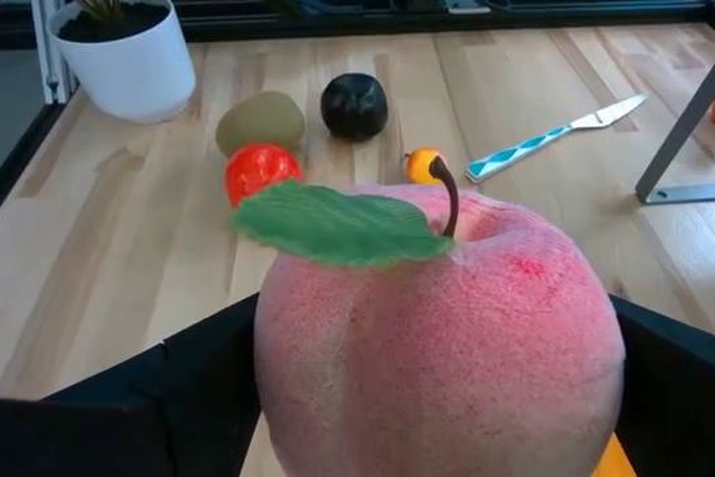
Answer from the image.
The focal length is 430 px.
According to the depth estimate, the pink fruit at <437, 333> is 6.7 centimeters from the camera.
